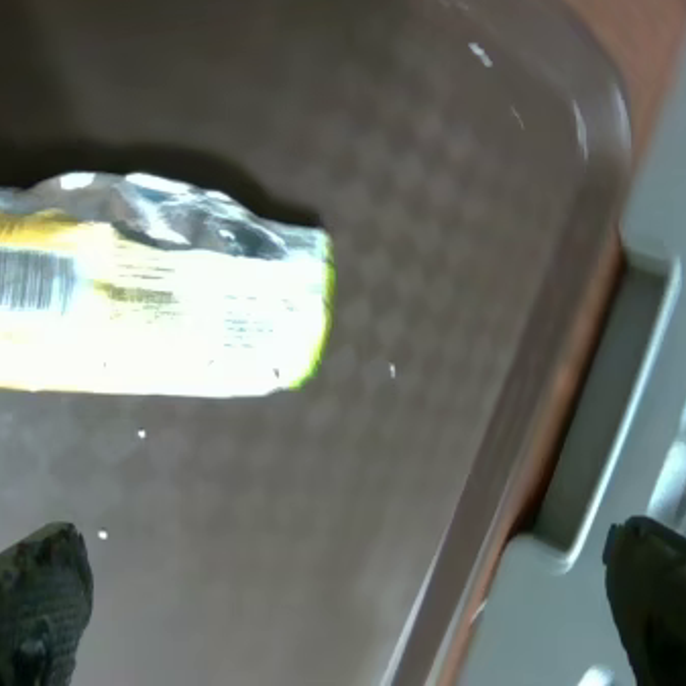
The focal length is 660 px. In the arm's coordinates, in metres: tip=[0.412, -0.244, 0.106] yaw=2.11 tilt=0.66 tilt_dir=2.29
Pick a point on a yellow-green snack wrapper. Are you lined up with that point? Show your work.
Yellow-green snack wrapper: at (96, 281)
Where the gripper would land if it went straight down: (116, 356)
Gap right in the picture ≈ -0.003 m
Gap up in the picture ≈ 0.020 m
Picture right, in the arm's axes = (cos(yaw), sin(yaw)) = (cos(2.11), sin(2.11)) = (-0.513, 0.858)
Picture up, in the arm's axes = (-sin(yaw), cos(yaw)) = (-0.858, -0.513)
Move = gap right · picture right + gap up · picture up = -0.003 · (-0.513, 0.858) + 0.020 · (-0.858, -0.513) = (-0.016, -0.013) m
Goal = tip + move = (0.412, -0.244) + (-0.016, -0.013) = (0.396, -0.257) m
Length of the move = √((-0.016)² + (-0.013)²) = 0.021 m
Lined up (within 0.02 m)? 0.021 ≥ 0.02, so no
